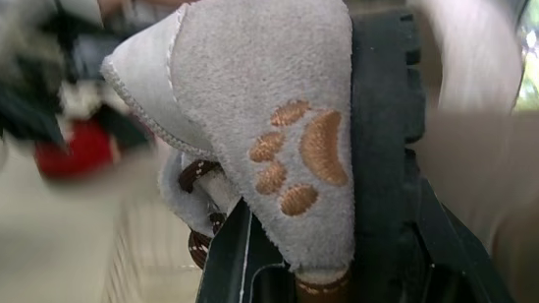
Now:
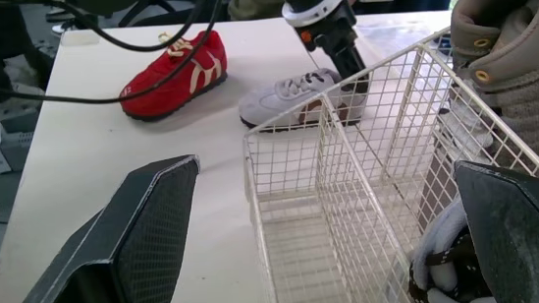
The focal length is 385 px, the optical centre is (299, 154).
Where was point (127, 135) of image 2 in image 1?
[39, 204]
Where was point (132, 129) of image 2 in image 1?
[46, 198]
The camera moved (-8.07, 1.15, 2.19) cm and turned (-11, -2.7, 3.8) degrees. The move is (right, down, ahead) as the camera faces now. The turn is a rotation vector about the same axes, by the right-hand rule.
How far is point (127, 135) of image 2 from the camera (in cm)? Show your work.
Same point in image 1: (39, 204)
Lens distortion: small
Without the rotation = (39, 204) rotated by (11, 2.7, -3.8) degrees = (68, 145)
Parallax in x = 68 − 127 = -59 px
Pixels from centre = 68 − 299 = -231 px
Depth = (focal length × move right − pixels from centre × move ahead) ÷ parallax = (385 × (-8.07) − (-231) × 2.19) ÷ (-59) = (-3106.95 − (-505.89)) ÷ (-59) = -2601.06 ÷ (-59) = 44.1 cm
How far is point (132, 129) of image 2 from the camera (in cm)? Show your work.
Same point in image 1: (46, 198)
Lens distortion: small
Without the rotation = (46, 198) rotated by (11, 2.7, -3.8) degrees = (74, 139)
Parallax in x = 74 − 132 = -58 px
Pixels from centre = 74 − 299 = -225 px
Depth = (focal length × move right − pixels from centre × move ahead) ÷ parallax = (385 × (-8.07) − (-225) × 2.19) ÷ (-58) = (-3106.95 − (-492.75)) ÷ (-58) = -2614.2 ÷ (-58) = 45.1 cm
